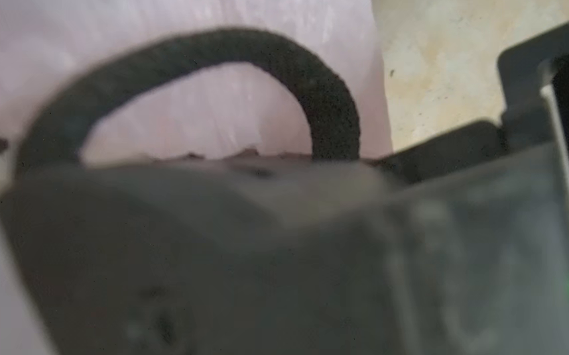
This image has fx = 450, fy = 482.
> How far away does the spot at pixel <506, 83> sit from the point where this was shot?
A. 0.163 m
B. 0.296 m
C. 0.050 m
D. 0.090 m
D.
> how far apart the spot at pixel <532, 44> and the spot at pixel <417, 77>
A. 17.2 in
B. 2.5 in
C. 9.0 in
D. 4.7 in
C.
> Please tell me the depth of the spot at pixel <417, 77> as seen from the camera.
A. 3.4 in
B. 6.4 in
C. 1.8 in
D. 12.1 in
D.
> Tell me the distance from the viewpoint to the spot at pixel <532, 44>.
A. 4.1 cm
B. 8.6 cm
B.
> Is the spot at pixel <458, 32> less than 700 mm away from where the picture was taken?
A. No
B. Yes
B.
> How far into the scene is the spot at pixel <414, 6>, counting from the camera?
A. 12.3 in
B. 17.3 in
A.
